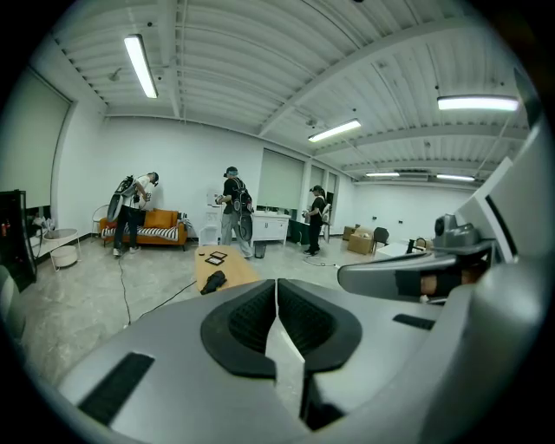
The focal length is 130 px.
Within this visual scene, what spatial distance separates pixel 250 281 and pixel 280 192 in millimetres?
3028

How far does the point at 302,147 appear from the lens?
349.0cm

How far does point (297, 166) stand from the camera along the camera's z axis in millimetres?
3881

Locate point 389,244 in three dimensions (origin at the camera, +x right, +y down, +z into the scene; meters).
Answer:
(2.264, 0.489, 2.104)

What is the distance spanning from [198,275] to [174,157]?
8.357ft

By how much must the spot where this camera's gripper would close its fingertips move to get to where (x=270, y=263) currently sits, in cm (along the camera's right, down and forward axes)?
(-9.2, 69.4, 211.2)

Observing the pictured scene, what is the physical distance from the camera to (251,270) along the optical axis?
111.3 cm

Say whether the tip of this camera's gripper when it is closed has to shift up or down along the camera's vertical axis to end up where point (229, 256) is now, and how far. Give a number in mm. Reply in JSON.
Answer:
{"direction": "down", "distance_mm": 324}

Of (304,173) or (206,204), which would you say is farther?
(304,173)

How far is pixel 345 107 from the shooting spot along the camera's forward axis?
64.82 inches

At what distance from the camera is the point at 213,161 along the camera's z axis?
8.382ft

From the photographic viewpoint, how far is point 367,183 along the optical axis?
15.864 ft

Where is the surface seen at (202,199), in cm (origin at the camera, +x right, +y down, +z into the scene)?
(-156.1, -43.9, 256.9)

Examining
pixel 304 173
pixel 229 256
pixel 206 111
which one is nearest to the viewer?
pixel 229 256

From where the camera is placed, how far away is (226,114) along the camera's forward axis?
85.62 inches

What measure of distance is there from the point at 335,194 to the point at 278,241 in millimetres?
3164

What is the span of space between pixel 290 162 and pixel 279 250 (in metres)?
2.545

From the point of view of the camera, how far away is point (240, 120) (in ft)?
8.057

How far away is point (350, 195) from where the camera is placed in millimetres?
5351

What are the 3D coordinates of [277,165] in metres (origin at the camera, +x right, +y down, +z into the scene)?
(0.058, -1.543, 3.493)

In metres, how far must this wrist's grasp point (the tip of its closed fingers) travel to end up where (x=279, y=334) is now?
1.231

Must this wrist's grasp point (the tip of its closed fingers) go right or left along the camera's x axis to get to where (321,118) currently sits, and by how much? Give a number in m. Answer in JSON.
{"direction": "right", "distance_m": 0.873}

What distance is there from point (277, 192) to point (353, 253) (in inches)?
105.29

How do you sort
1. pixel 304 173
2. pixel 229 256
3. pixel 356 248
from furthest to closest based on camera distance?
pixel 304 173, pixel 356 248, pixel 229 256

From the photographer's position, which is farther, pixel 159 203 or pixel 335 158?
pixel 335 158

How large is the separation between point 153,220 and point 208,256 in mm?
1684

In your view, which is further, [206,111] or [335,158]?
[335,158]
